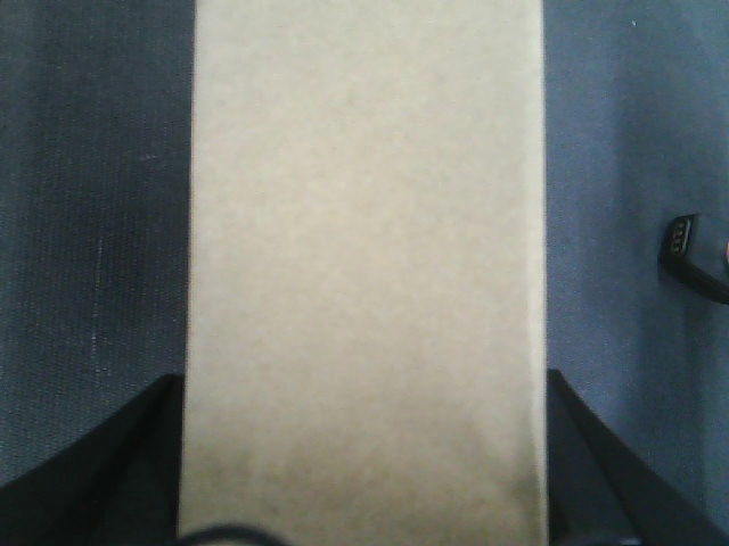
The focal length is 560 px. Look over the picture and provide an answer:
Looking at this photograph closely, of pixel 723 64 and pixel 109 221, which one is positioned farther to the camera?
pixel 723 64

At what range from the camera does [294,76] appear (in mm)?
89

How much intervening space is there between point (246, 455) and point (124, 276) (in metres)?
0.17

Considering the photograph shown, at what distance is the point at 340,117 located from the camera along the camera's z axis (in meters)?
0.09

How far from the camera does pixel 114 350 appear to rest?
0.756ft

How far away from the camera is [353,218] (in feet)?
0.28

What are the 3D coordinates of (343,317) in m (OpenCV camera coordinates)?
(-0.001, 0.010, 0.083)

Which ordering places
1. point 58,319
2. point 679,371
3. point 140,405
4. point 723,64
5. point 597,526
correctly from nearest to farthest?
point 597,526
point 140,405
point 58,319
point 679,371
point 723,64

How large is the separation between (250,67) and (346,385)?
5.2 centimetres

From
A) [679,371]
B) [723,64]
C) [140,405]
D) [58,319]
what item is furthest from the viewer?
[723,64]

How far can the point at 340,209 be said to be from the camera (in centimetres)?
8.6

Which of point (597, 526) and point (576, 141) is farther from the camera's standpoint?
point (576, 141)

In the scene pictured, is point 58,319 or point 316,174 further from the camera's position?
point 58,319

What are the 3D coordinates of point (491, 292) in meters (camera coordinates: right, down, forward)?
(0.021, 0.006, 0.082)

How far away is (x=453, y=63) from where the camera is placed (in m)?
0.09

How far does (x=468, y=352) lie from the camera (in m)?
0.08

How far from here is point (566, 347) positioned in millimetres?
354

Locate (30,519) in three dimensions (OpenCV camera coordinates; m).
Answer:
(-0.036, 0.030, 0.063)

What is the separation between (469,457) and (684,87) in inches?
17.44

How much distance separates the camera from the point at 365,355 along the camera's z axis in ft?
0.27

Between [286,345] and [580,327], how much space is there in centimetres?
32.0

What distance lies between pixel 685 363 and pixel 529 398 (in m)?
0.38

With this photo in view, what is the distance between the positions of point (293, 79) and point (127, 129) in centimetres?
17.6
